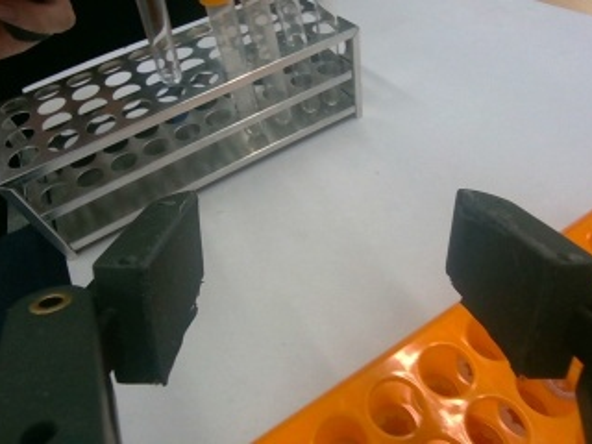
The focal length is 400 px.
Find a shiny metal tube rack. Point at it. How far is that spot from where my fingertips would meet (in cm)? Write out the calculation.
Where the fingertips would meet: at (328, 252), depth: about 11.2 cm
Shiny metal tube rack: at (111, 139), depth: about 23.6 cm
Forward = object depth - fingertip depth = 23.6 - 11.2 = 12.4 cm
Right of the fingertips: about -11.8 cm
Down from the fingertips: about -5.7 cm
Distance = sqrt(forward^2 + right^2 + down^2) = sqrt(12.4^2 + (-11.8)^2 + (-5.7)^2) = 18.0 cm
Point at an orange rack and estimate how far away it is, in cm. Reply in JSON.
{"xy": [437, 393], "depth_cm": 13.8}
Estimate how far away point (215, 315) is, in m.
0.226
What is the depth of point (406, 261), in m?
0.230
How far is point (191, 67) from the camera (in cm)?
27.1
